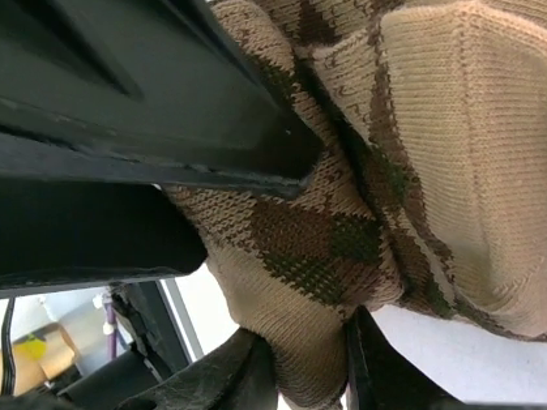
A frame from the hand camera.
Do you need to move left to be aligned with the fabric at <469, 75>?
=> no
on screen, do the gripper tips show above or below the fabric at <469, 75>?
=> below
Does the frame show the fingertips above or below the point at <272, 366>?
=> above
